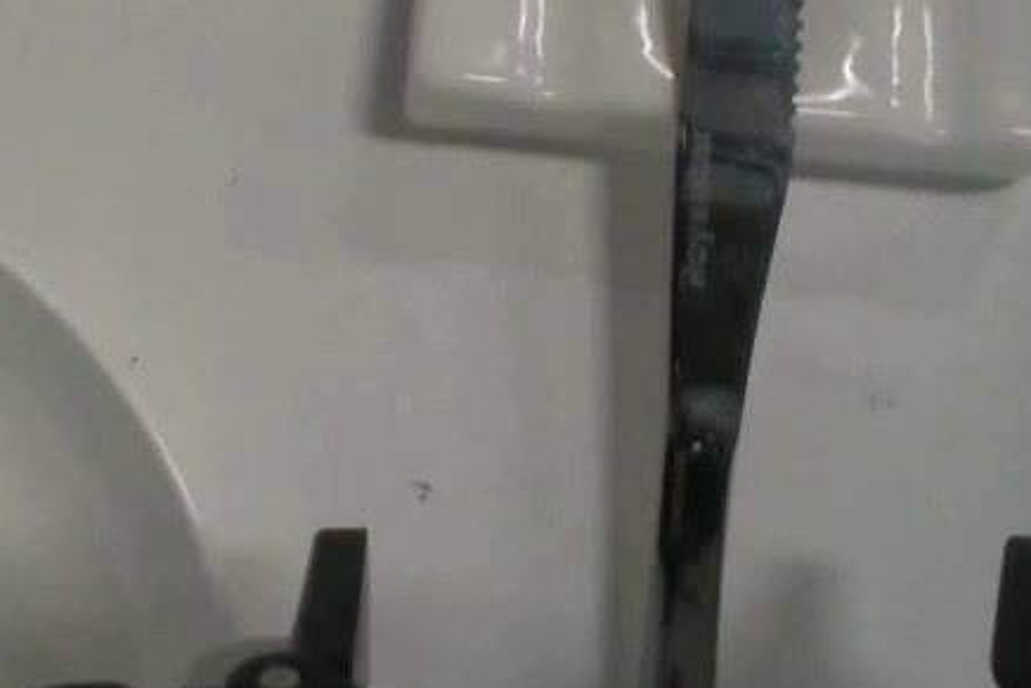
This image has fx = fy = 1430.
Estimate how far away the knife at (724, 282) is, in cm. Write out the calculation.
Physical size ≈ 1.4 cm
Endpoints: (672, 280), (764, 285)
Apparent size = √((764 - 672)² + (285 - 280)²) = 92 px
Depth = focal length × physical size / apparent size = 1430 × 1.4 / 92 = 21.8 cm
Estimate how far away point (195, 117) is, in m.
0.226
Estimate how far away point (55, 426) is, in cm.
20.9
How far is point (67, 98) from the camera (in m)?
0.225
